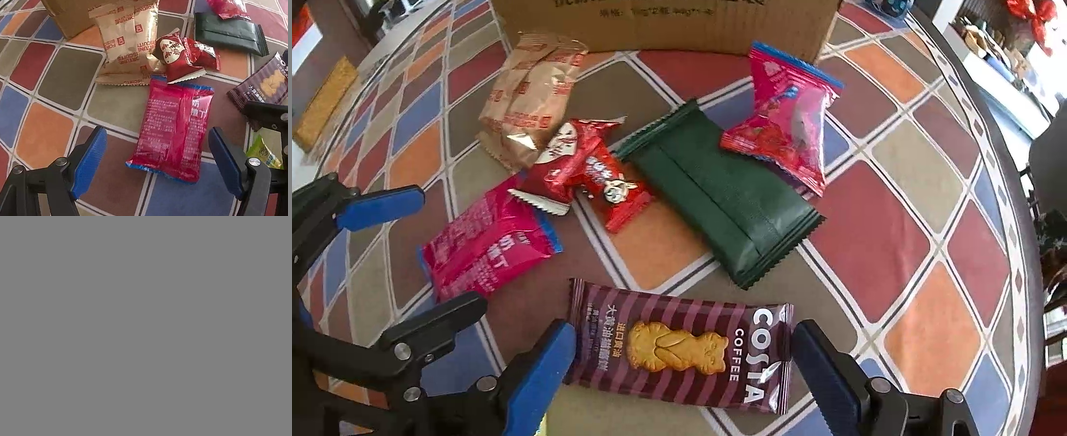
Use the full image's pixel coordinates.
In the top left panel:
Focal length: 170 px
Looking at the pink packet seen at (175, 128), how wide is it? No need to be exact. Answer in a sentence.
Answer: Edge to edge, the pink packet seen at (175, 128) spans 5 cm.
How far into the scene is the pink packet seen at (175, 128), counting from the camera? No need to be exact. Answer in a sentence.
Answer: The camera sees the pink packet seen at (175, 128) at a depth of 12 cm.
